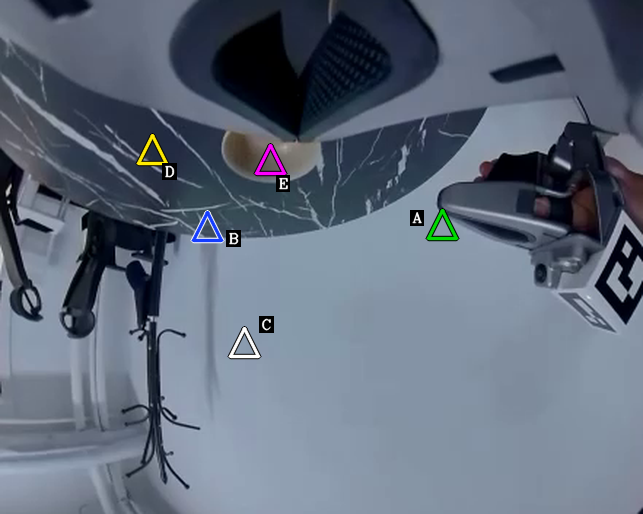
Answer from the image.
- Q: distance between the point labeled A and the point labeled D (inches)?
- 31.2 in
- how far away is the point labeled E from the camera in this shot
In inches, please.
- 11.3 in
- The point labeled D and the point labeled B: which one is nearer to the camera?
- The point labeled D
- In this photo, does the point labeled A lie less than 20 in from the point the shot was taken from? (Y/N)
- N
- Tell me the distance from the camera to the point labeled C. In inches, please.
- 37.0 in
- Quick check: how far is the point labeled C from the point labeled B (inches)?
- 24.6 in
